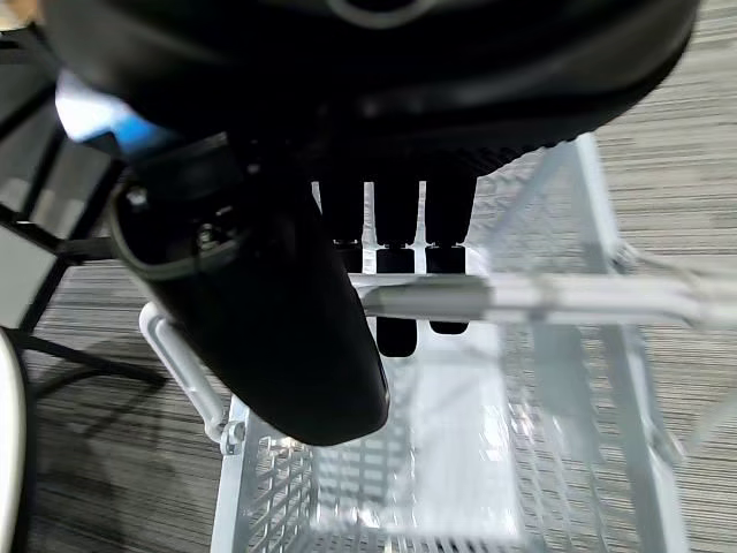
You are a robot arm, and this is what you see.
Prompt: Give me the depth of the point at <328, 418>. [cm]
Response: 7.2 centimetres

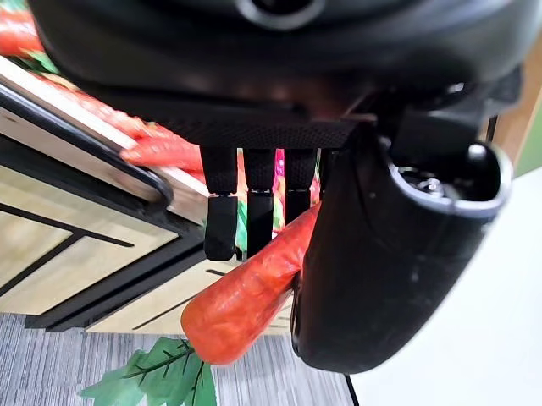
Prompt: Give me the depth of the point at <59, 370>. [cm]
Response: 61.2 centimetres

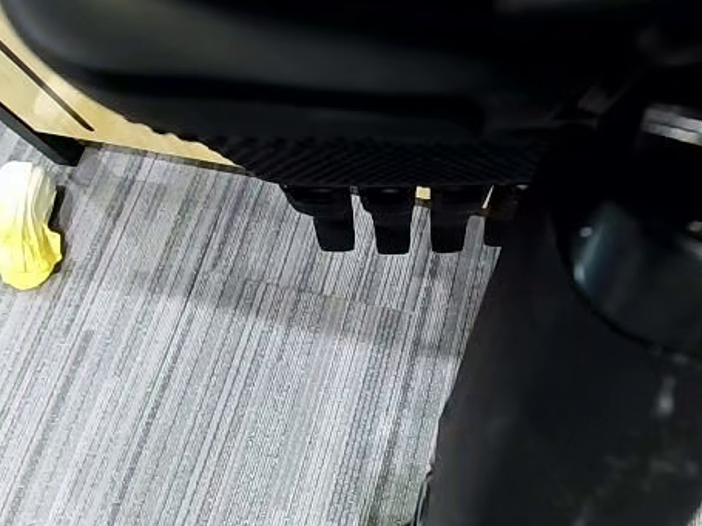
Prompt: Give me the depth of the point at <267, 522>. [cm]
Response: 58.4 centimetres

